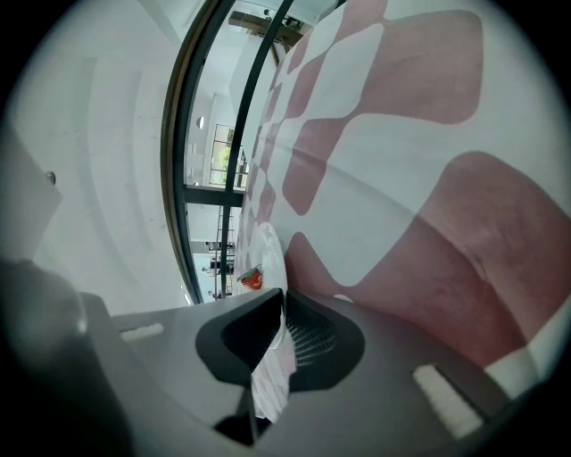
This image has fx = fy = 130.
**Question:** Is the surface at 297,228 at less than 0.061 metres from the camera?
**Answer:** no

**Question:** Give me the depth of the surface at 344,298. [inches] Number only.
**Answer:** 2.8

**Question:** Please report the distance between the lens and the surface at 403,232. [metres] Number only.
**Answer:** 0.047

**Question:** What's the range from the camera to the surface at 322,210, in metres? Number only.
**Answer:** 0.095

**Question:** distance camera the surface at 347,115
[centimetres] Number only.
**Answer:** 7.2

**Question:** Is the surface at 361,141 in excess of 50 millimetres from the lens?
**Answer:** yes

